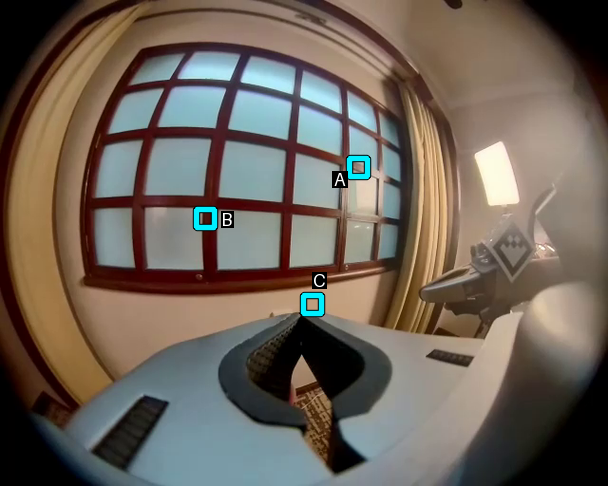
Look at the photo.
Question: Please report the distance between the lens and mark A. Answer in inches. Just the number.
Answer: 25.8

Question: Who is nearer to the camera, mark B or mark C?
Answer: mark B

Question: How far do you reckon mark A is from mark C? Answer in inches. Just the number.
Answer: 27.9

